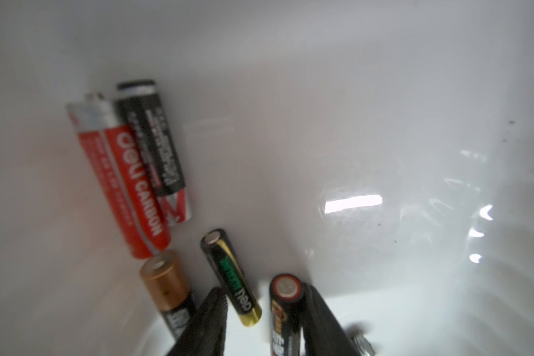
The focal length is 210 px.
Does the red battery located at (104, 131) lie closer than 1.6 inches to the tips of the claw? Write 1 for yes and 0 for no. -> 0
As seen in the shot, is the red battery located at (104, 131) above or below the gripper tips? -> The red battery located at (104, 131) appears above the gripper tips in the shot.
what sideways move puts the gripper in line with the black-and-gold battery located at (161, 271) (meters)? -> 0.039 meters to the left, approximately.
